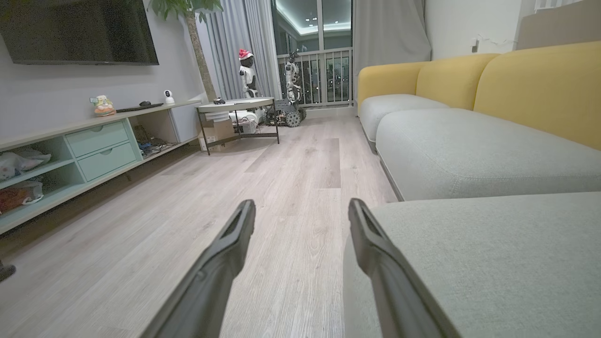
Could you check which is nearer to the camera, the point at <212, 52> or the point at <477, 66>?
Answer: The point at <477, 66> is the nearer one.
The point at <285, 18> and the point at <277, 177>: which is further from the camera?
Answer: The point at <285, 18>, it's more distant.
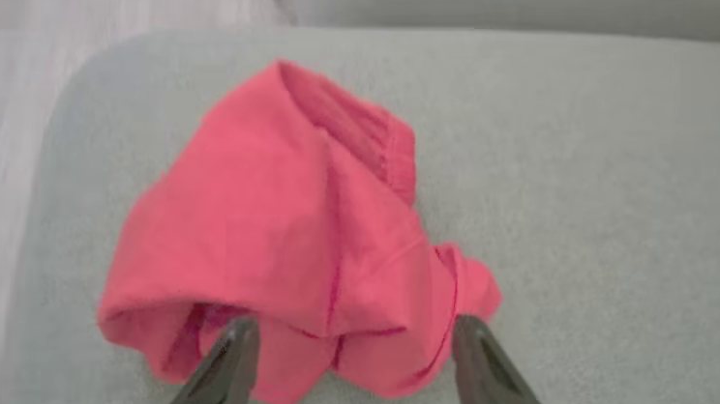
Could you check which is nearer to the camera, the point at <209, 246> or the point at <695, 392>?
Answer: The point at <209, 246> is the nearer one.
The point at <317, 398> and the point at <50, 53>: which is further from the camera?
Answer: The point at <50, 53>, it's more distant.
